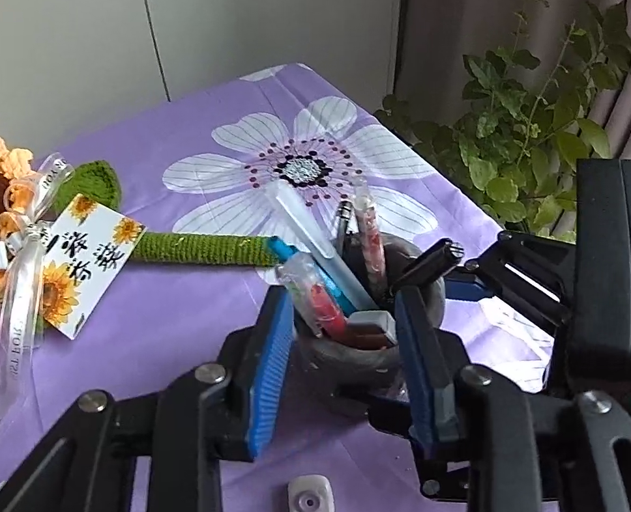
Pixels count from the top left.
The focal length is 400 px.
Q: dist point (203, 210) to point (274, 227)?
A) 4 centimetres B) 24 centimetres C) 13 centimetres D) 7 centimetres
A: D
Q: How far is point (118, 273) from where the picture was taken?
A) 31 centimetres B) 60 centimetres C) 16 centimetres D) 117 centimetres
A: A
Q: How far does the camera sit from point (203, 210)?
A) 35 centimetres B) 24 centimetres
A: A
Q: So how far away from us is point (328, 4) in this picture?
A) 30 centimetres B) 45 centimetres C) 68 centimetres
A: C
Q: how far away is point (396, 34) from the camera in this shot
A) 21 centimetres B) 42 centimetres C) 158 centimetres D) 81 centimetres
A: D
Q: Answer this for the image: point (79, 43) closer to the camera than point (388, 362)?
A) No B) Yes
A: A
